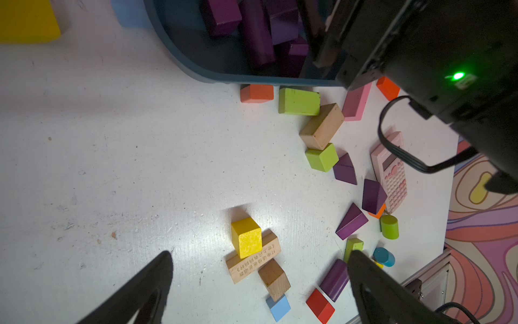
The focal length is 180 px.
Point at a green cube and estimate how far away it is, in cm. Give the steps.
Pixel: (322, 157)
Opposite edges: (309, 163), (337, 155)
Span in the image = √((337 - 309)² + (163 - 155)²) = 29 px
Actual span ≈ 4.1 cm
Distance = focal length × actual span / span in the image = 180 × 4.1 / 29 = 25.4 cm
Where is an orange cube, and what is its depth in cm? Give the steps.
Pixel: (256, 93)
Opposite edges: (239, 93), (273, 93)
Span in the image = 273 - 239 = 34 px
Actual span ≈ 3.8 cm
Distance = focal length × actual span / span in the image = 180 × 3.8 / 34 = 20.1 cm
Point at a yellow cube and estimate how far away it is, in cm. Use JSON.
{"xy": [246, 236], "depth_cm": 21.1}
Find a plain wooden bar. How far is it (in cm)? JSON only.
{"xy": [253, 261], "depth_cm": 23.7}
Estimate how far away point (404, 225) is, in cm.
43.6
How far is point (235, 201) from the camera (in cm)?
23.1
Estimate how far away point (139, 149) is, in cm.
17.8
